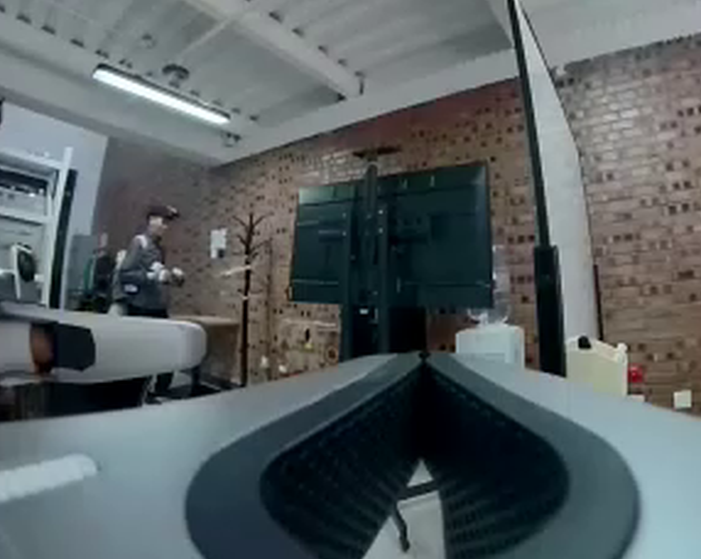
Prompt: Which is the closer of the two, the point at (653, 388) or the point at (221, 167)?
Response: the point at (653, 388)

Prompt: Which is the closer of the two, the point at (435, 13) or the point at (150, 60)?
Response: the point at (435, 13)

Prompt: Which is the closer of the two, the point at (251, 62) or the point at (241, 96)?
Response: the point at (251, 62)

